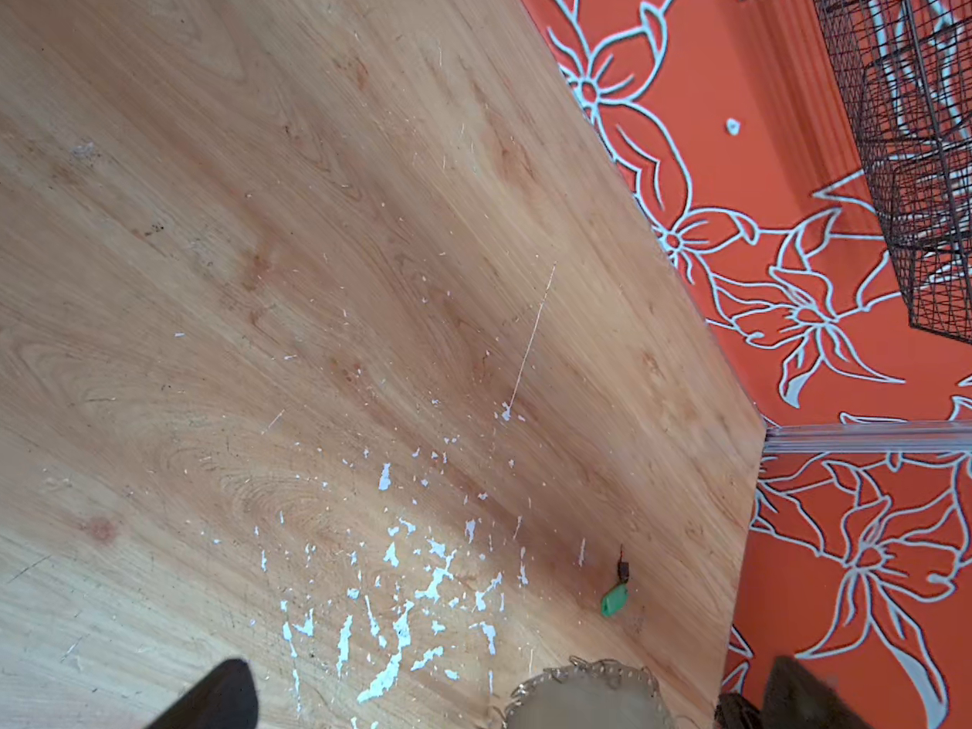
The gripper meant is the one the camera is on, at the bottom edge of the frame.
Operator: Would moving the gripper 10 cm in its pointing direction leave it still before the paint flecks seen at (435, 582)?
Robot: Yes
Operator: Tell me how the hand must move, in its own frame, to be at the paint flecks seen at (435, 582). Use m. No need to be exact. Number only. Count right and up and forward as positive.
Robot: [-0.06, -0.24, 0.25]
